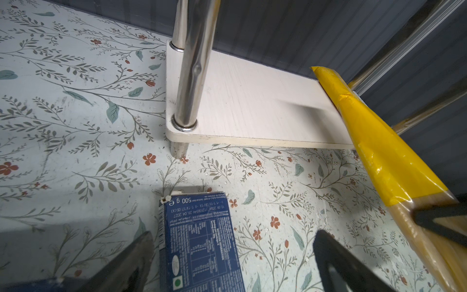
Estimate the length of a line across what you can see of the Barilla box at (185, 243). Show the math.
Physical size ≈ 7.5 cm
Opposite edges: (159, 245), (234, 241)
Size in pixels = √((234 − 159)² + (245 − 241)²) = 75 px
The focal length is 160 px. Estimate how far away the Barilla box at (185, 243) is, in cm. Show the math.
Depth = focal length × physical size / size in pixels = 160 × 7.5 / 75 = 16.0 cm
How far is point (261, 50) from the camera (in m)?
0.54
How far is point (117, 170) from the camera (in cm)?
19.9
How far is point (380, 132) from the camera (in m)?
0.22
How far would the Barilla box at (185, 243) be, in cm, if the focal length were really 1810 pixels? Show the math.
Depth = focal length × physical size / size in pixels = 1810 × 7.5 / 75 = 181.0 cm
